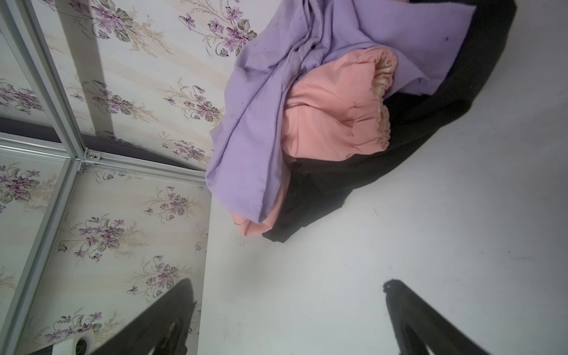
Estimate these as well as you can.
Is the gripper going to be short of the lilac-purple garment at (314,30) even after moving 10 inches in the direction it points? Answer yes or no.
no
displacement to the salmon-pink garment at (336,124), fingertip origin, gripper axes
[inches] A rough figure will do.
right 2, up 2, forward 4
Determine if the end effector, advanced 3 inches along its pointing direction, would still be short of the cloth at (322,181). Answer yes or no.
yes
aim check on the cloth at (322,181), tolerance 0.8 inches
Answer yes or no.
no
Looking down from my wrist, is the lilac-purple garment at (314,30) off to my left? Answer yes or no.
no
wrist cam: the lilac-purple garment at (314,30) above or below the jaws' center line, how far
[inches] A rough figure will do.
up 5
